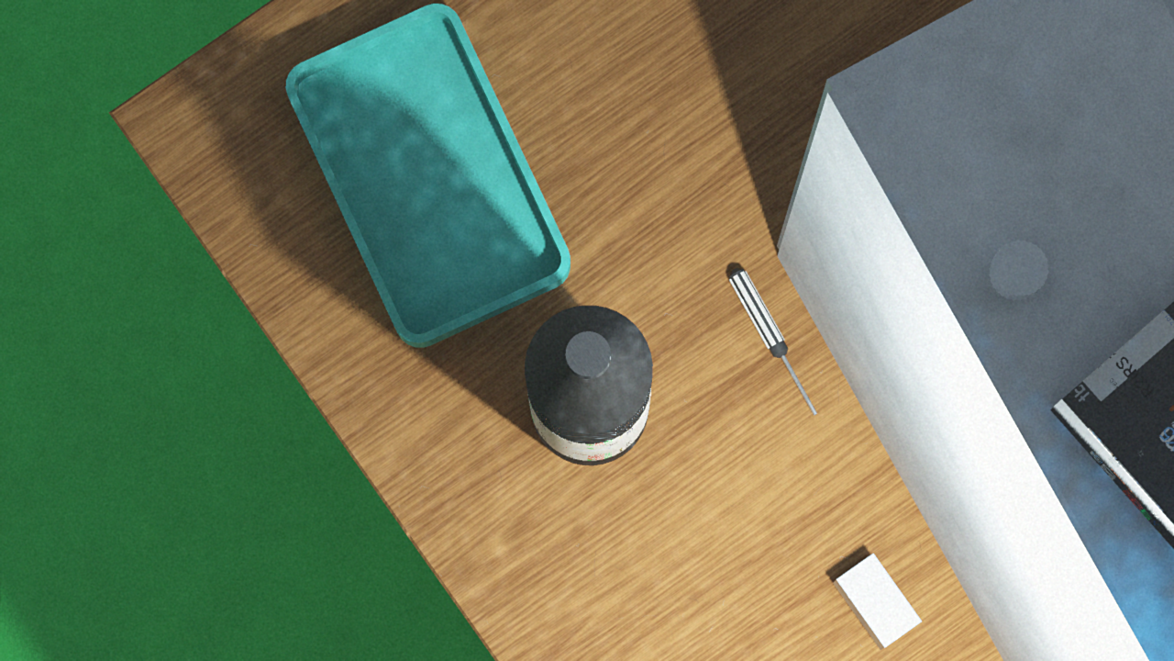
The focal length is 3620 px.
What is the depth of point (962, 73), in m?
2.113
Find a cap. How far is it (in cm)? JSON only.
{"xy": [1018, 270], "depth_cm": 207.8}
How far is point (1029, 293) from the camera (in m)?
2.076
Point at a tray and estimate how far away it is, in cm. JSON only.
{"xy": [428, 175], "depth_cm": 272.8}
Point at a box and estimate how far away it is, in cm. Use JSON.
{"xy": [877, 601], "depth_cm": 264.4}
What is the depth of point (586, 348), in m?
2.400
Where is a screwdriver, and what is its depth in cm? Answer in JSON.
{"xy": [763, 322], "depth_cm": 270.2}
